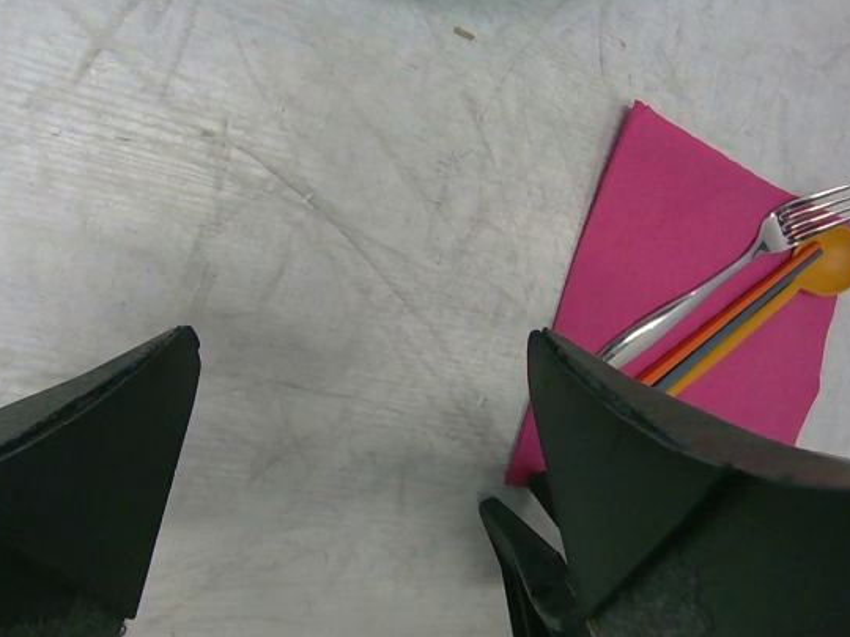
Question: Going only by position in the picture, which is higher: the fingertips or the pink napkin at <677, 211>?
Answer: the pink napkin at <677, 211>

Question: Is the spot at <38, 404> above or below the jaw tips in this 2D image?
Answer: below

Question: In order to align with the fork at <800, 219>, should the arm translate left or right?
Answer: right

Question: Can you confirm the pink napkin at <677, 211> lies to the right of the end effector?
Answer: yes

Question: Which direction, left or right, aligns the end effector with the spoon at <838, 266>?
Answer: right

